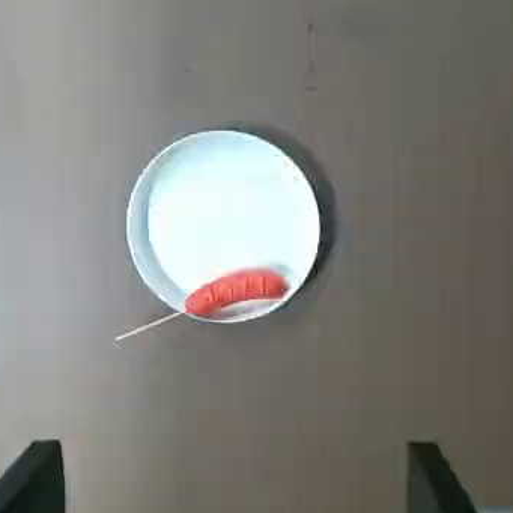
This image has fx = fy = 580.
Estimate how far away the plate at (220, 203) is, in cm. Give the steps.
True size ≈ 18.6 cm
Opposite edges: (127, 226), (319, 226)
Apparent size = 319 − 127 = 192 px
Distance = focal length × true size ÷ apparent size = 580 × 18.6 ÷ 192 = 56.2 cm
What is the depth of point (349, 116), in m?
0.551
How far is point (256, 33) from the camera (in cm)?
54.4
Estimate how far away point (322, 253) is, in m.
0.573
